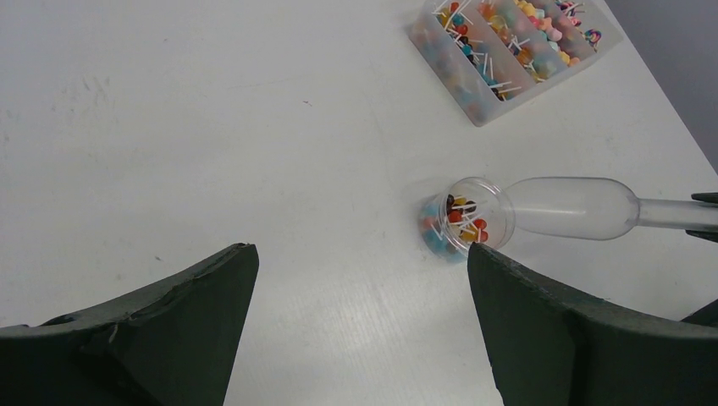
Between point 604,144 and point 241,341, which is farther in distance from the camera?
point 604,144

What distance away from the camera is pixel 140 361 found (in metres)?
0.074

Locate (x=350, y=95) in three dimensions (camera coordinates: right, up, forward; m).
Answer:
(-0.018, 0.141, 0.464)

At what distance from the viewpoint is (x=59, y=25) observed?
0.401 m

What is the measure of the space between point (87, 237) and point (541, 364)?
39.3 cm

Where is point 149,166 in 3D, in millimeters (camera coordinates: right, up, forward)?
(-221, 42, 375)

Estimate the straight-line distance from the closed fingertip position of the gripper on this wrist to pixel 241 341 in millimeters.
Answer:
248

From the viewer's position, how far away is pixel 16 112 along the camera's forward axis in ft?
1.184

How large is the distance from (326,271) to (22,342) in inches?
13.31

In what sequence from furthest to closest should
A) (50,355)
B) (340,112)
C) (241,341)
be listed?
(340,112)
(241,341)
(50,355)

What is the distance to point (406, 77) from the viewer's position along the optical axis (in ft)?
1.627

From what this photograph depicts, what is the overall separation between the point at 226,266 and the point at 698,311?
62.5 cm

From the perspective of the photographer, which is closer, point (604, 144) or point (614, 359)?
point (614, 359)

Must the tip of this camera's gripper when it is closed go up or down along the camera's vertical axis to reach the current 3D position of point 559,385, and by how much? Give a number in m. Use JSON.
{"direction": "down", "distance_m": 0.021}

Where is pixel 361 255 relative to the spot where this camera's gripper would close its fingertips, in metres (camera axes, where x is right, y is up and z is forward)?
(-0.001, -0.034, 0.249)

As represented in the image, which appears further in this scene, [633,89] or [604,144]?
[633,89]

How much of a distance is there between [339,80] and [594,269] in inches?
16.00

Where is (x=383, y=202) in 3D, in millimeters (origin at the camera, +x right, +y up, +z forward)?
(23, 5, 426)

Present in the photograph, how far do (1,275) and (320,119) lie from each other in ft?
1.095

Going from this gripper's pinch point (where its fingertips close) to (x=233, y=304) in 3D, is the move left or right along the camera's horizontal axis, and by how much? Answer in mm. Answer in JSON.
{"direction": "left", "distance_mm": 43}

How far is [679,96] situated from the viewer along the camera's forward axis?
0.666m

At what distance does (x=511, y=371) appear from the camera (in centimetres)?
10.5

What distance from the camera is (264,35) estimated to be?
46.2 centimetres

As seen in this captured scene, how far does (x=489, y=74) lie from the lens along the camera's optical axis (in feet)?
1.681

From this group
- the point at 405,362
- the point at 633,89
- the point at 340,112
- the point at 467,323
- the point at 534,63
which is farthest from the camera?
the point at 633,89

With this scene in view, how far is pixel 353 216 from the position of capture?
411mm

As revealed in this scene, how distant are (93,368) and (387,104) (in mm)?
447
